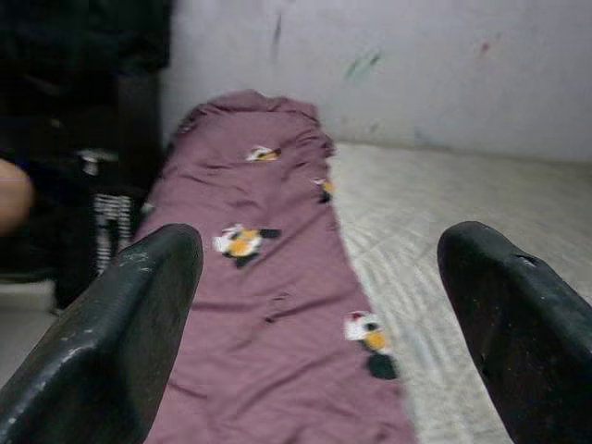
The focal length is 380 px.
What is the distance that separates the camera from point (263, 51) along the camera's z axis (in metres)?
1.231

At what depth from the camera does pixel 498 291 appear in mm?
75

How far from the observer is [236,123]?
1.160 meters

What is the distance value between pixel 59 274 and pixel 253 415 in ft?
2.814

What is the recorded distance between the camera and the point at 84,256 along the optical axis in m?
1.031

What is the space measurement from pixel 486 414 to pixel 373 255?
0.355 meters

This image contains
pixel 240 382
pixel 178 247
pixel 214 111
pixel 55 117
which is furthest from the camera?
pixel 214 111

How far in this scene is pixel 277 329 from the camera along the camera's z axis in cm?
56.0

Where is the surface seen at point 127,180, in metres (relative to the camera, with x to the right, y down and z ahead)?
(-0.474, -0.113, 1.046)

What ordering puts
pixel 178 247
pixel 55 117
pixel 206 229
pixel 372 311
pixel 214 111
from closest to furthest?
pixel 178 247, pixel 372 311, pixel 206 229, pixel 55 117, pixel 214 111

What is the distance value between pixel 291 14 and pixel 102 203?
809mm

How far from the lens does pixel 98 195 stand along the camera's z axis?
1027 millimetres

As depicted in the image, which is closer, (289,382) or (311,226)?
(289,382)

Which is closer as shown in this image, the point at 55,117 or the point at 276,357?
the point at 276,357

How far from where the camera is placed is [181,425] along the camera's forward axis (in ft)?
1.398

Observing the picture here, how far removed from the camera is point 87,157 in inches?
39.49

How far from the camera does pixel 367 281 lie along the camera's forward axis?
71.7 centimetres

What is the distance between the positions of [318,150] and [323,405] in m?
0.830

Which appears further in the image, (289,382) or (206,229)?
(206,229)

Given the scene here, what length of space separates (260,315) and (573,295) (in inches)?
21.24

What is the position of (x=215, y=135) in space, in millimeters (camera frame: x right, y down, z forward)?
(-238, -249, 1093)

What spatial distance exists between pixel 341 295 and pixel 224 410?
0.270 metres

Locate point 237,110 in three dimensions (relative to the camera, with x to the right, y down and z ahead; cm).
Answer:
(-19.7, -35.9, 122.1)
